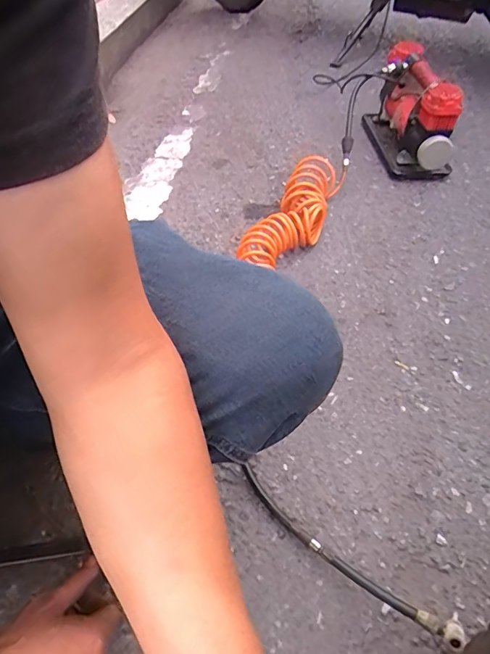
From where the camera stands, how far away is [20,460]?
578 millimetres

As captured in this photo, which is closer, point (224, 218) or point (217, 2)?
point (224, 218)

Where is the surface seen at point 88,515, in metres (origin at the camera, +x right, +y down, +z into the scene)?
(-0.087, 0.106, 0.254)

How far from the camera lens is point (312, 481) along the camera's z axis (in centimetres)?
55.7

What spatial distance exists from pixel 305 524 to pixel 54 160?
0.468 m

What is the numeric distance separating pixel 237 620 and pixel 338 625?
11.11 inches

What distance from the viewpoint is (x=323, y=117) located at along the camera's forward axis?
3.985 feet

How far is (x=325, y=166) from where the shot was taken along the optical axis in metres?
0.867

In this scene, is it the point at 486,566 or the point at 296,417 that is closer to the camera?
the point at 296,417

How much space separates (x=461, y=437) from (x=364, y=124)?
32.79 inches

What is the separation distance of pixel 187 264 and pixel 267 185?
0.711 m

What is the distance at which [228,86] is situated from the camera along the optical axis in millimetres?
1336

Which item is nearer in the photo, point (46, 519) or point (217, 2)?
point (46, 519)

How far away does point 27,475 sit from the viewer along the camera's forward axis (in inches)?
22.29

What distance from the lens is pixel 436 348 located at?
27.13 inches

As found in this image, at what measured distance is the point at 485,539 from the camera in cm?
51.7

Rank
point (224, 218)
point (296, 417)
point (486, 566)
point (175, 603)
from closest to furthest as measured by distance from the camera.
point (175, 603), point (296, 417), point (486, 566), point (224, 218)

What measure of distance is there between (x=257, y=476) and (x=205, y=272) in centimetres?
32.8

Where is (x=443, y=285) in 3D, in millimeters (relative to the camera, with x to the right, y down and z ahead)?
(337, -71, 771)

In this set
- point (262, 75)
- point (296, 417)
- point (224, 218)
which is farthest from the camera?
point (262, 75)

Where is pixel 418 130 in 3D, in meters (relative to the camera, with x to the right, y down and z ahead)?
(0.342, -0.387, 0.895)

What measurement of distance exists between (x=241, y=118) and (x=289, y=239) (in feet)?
1.866

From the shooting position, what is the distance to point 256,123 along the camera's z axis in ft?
3.871
